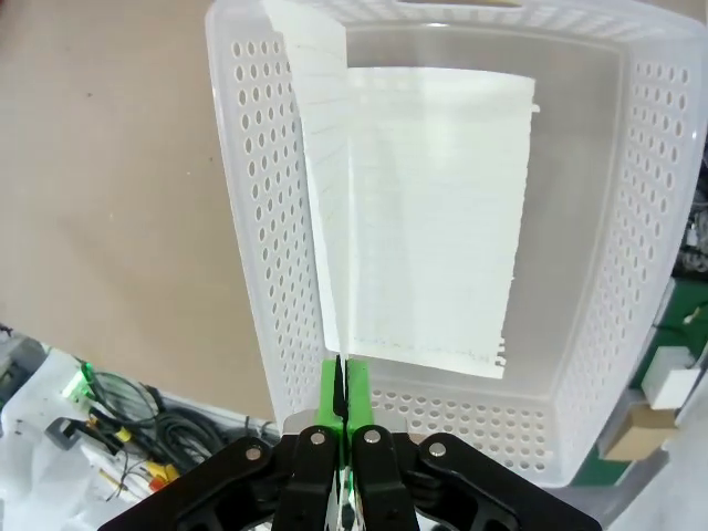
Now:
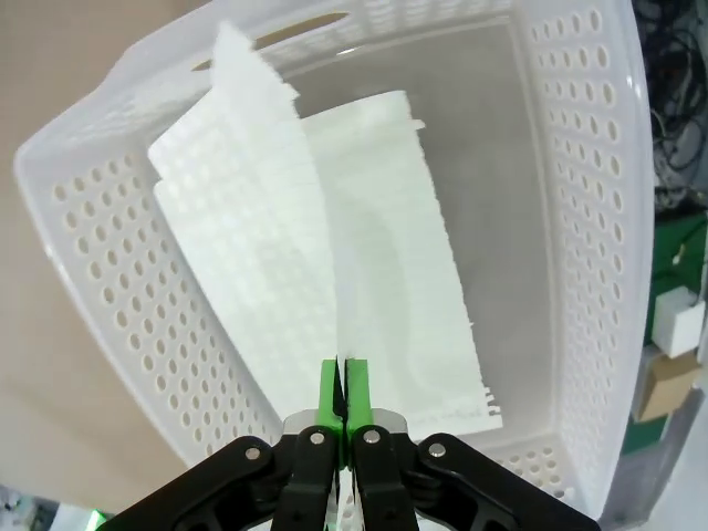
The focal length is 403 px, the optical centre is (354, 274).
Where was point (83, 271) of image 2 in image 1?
[234, 119]
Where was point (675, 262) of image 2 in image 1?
[686, 321]
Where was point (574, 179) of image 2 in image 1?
[635, 184]
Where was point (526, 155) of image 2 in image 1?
[602, 155]
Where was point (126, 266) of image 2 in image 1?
[263, 130]
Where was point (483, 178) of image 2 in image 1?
[566, 161]
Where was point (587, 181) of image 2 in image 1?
[644, 188]
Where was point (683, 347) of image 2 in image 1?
[666, 404]
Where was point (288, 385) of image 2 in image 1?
[346, 282]
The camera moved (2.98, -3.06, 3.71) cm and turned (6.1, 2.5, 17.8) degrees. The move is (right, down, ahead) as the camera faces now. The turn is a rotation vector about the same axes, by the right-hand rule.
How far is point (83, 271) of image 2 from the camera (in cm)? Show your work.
In image 1: (234, 119)
Lens distortion: too large to triangulate
Depth by eye ≈ 13.6 cm
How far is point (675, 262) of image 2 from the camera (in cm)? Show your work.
In image 1: (686, 321)
Lens distortion: too large to triangulate
Depth by eye ≈ 89.0 cm
